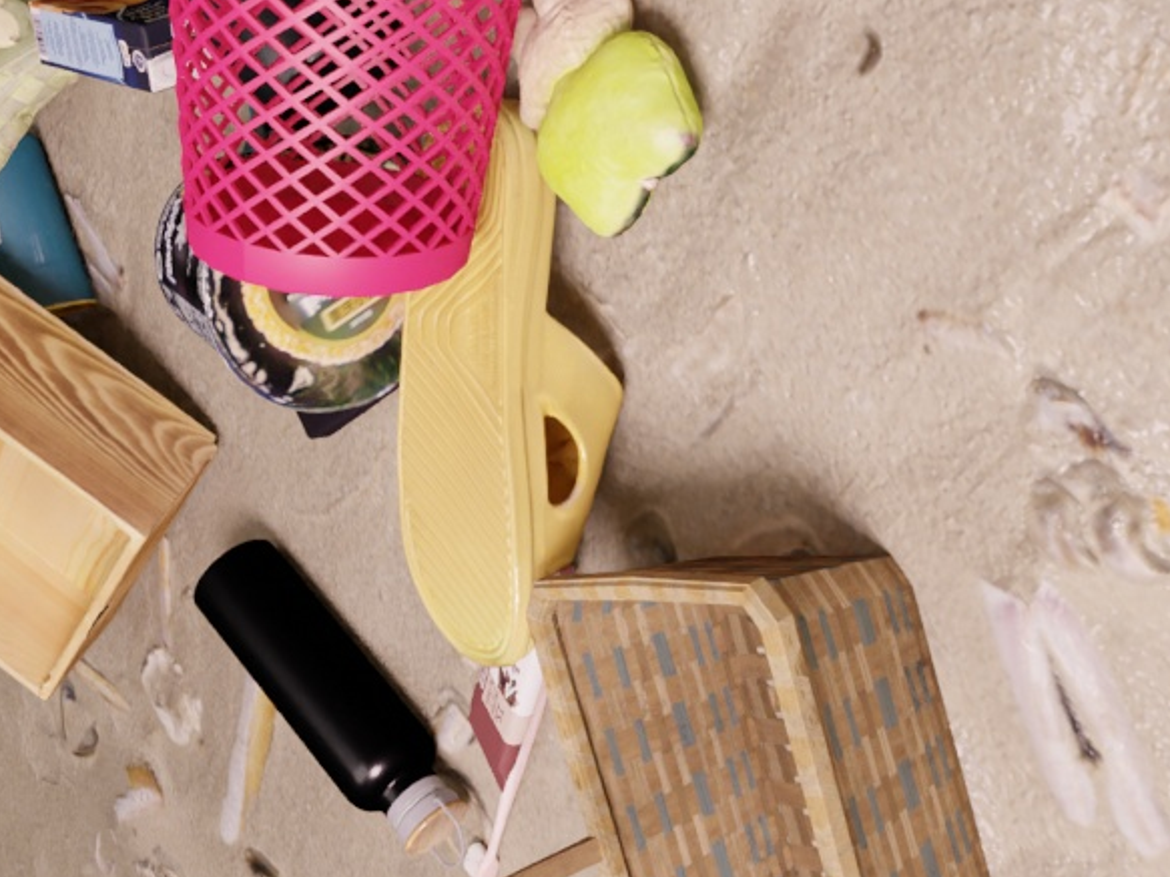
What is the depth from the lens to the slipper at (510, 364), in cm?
86.6
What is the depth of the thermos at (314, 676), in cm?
108.7
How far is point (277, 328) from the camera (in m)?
0.888
